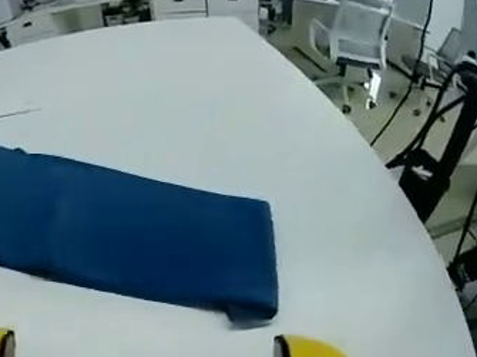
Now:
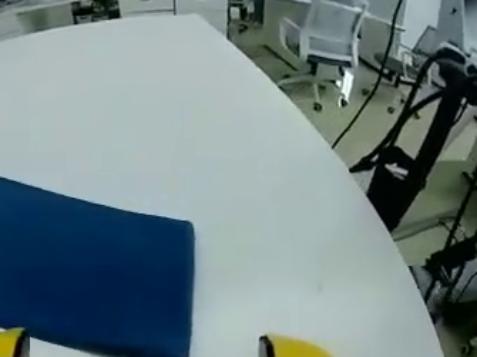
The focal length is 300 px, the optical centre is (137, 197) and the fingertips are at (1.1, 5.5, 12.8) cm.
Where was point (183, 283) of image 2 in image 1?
[265, 249]
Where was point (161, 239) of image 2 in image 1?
[240, 215]
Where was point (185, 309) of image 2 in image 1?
[270, 268]
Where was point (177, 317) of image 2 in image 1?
[263, 275]
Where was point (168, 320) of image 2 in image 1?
[257, 277]
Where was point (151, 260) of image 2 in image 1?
[235, 231]
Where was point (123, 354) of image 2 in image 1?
[223, 305]
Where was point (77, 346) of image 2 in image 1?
[177, 301]
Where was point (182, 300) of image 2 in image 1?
[266, 262]
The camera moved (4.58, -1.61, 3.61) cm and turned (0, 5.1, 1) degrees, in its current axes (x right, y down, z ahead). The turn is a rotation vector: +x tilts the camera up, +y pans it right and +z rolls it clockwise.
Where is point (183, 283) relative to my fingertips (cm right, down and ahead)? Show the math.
Same point in image 1: (265, 249)
Lens distortion: too large to triangulate
Depth by eye ≈ 17.5 cm
Right of the camera ≈ 2.8 cm
Down from the camera ≈ 5.2 cm
From the fingertips = (right, down, depth) - fingertips = (2.8, 5.2, 17.5) - (1.1, 5.5, 12.8) = (1.7, -0.3, 4.7) cm
If I closed now, would that point be between the fingertips? no
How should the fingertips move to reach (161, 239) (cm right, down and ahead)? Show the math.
Same point in image 1: (240, 215)
Lens distortion: too large to triangulate
Depth by eye ≈ 20.2 cm
Right of the camera = (x - centre x) × depth / focal length = (161 - 137) × 20.2 / 300 = 1.6 cm
Down from the camera = (y - centre y) × depth / focal length = (239 - 197) × 20.2 / 300 = 2.8 cm
From the fingertips = (right, down, depth) - fingertips = (1.6, 2.8, 20.2) - (1.1, 5.5, 12.8) = (0.5, -2.7, 7.4) cm
If I closed now, would that point be between the fingertips? no
